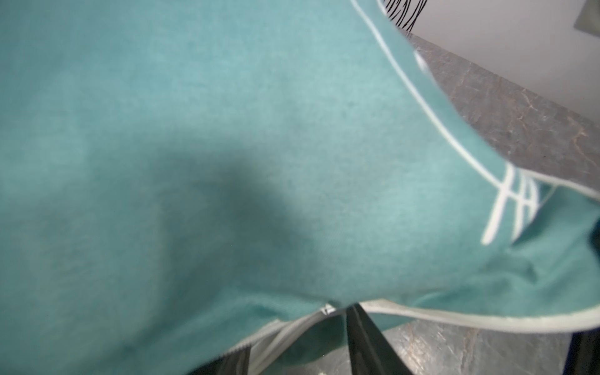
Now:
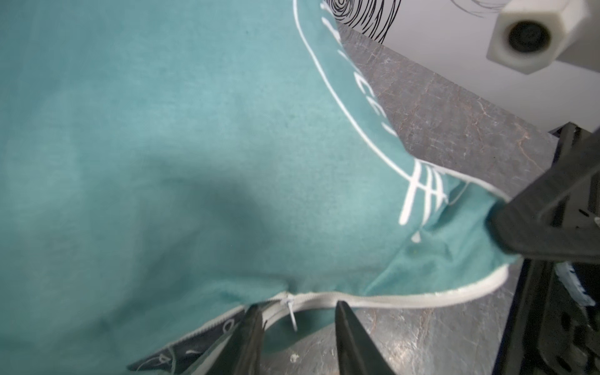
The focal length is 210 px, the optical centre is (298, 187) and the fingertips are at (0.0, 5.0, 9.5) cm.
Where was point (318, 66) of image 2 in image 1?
[380, 41]
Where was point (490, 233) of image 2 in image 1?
[597, 253]
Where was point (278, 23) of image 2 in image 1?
out of view
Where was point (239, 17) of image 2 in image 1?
out of view
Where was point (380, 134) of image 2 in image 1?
[461, 128]
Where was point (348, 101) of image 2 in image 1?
[419, 85]
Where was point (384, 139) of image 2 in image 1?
[467, 135]
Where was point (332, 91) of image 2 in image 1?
[400, 71]
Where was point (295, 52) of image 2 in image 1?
[351, 24]
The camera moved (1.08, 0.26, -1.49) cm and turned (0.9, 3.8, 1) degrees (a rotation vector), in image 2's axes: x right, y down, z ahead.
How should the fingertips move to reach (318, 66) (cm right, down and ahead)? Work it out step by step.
Match in image 1: (380, 41)
Lens distortion: small
Without the rotation = (380, 41) rotated by (-0.9, -3.8, -1) degrees = (361, 48)
Disparity in x = 361 - 318 = 43 px
Pixels from centre = 361 - 298 = 63 px
Depth = (focal length * move right - pixels from centre * move ahead) / disparity = (210 * 1.08 - 63 * (-1.49)) / 43 = (226.8 - (-93.87)) / 43 = 320.67 / 43 = 7.5 cm
Right of the camera ≈ 0.7 cm
Down from the camera ≈ -4.0 cm
Offset = (right, down, depth) - fingertips = (0.7, -4.0, 7.5) - (0.0, 5.0, 9.5) = (0.7, -9.0, -2.0) cm
Would closing now pinch that exact spot? no
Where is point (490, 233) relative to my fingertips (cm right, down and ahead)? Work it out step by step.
Match in image 1: (597, 253)
Lens distortion: small
Without the rotation = (597, 253) rotated by (-0.9, -3.8, -1) degrees = (561, 246)
Disparity in x = 561 - 490 = 71 px
Pixels from centre = 561 - 298 = 263 px
Depth = (focal length * move right - pixels from centre * move ahead) / disparity = (210 * 1.08 - 263 * (-1.49)) / 71 = (226.8 - (-391.87)) / 71 = 618.67 / 71 = 8.7 cm
Right of the camera = (x - centre x) * depth / focal length = (490 - 298) * 8.7 / 210 = 8.0 cm
Down from the camera = (y - centre y) * depth / focal length = (233 - 187) * 8.7 / 210 = 1.9 cm
Offset = (right, down, depth) - fingertips = (8.0, 1.9, 8.7) - (0.0, 5.0, 9.5) = (8.0, -3.1, -0.8) cm
Would closing now pinch that exact spot? no
